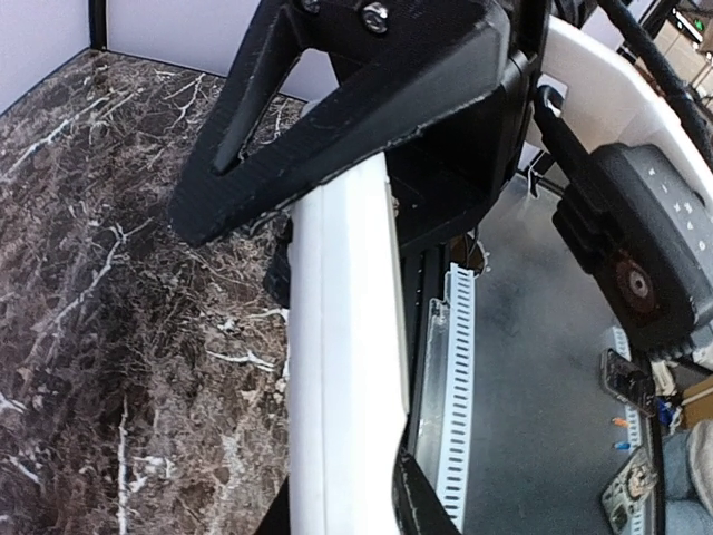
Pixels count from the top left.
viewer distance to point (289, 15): 3.2 in.
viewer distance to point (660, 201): 2.5 in.
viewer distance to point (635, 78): 2.7 in.
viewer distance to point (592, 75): 3.1 in.
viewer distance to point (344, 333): 2.6 in.
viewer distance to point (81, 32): 22.6 in.
